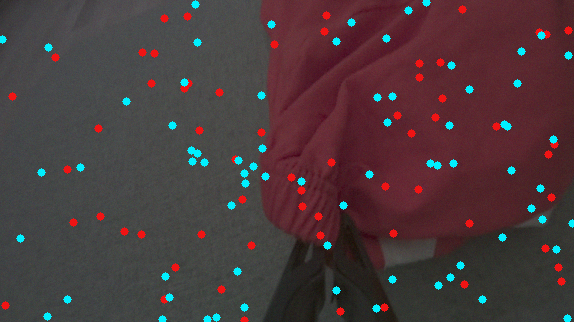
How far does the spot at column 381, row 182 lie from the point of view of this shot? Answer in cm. 10.5
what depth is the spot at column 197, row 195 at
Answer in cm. 17.6
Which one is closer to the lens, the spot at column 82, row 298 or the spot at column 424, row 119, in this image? spot at column 424, row 119
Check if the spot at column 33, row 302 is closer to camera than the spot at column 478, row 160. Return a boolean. False
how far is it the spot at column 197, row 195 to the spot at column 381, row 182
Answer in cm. 10.9
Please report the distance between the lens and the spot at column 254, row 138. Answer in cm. 18.5
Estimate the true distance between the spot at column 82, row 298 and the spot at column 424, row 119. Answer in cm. 18.9
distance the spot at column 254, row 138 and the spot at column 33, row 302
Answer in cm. 15.5
